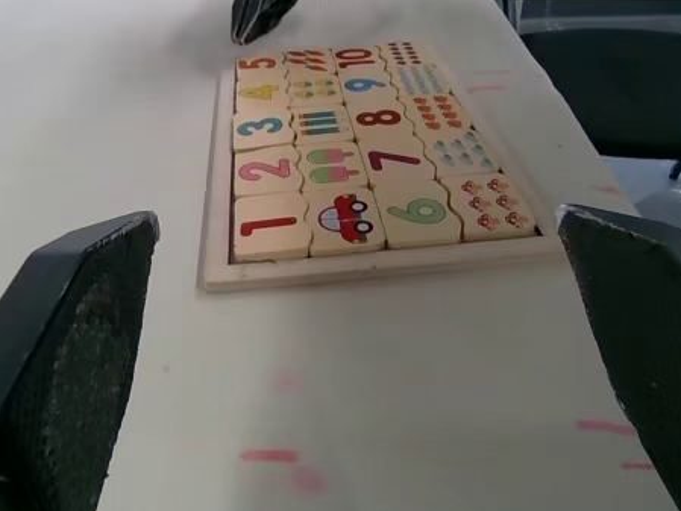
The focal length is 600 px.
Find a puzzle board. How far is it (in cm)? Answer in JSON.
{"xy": [358, 167], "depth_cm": 25.3}
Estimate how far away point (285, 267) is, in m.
0.208
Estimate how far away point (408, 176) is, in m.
0.246
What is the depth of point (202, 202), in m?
0.245
